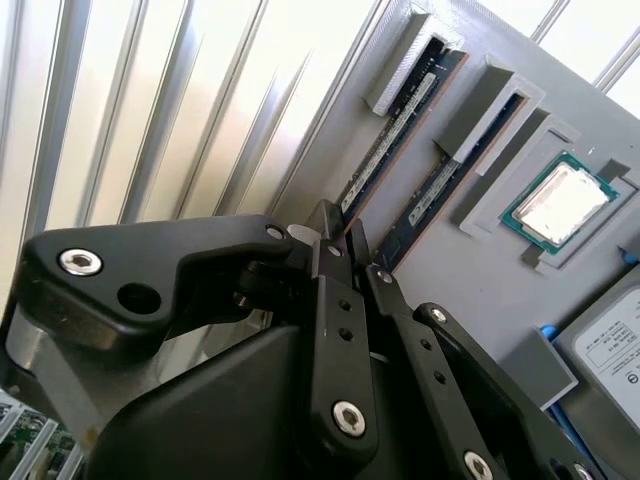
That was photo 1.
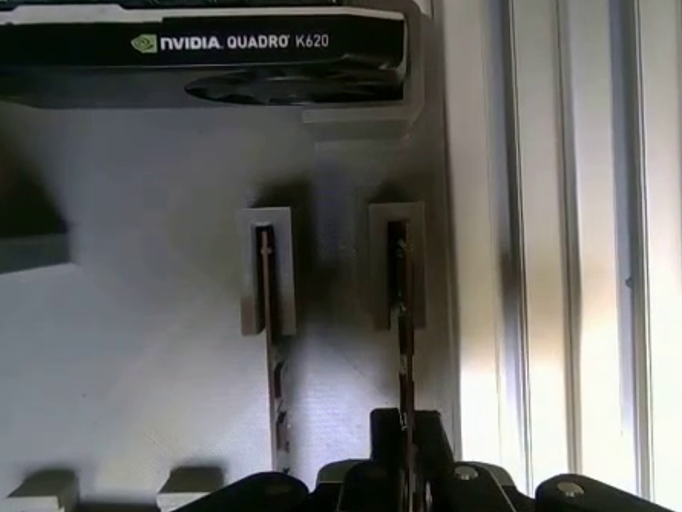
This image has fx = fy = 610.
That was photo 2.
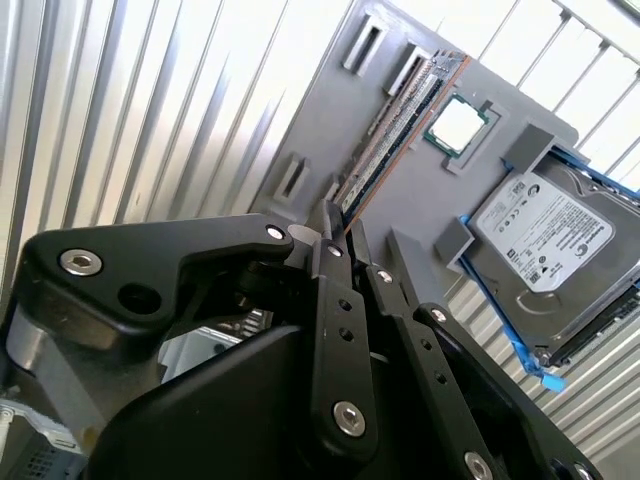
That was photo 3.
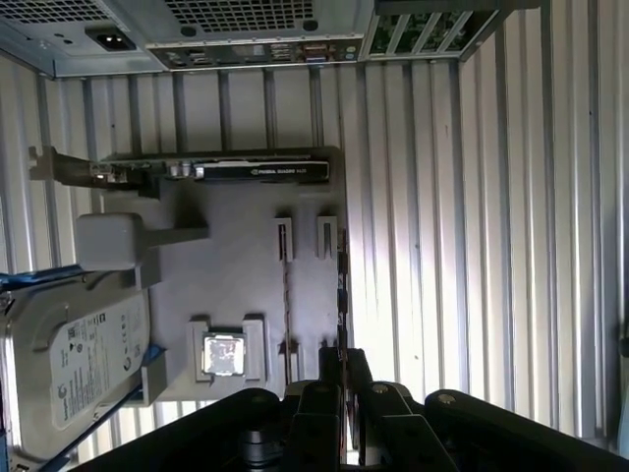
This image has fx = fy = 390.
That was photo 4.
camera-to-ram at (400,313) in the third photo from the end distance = 18 centimetres
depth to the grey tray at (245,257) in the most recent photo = 33 centimetres
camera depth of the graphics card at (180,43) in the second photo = 11 centimetres
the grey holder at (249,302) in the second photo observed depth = 17 centimetres
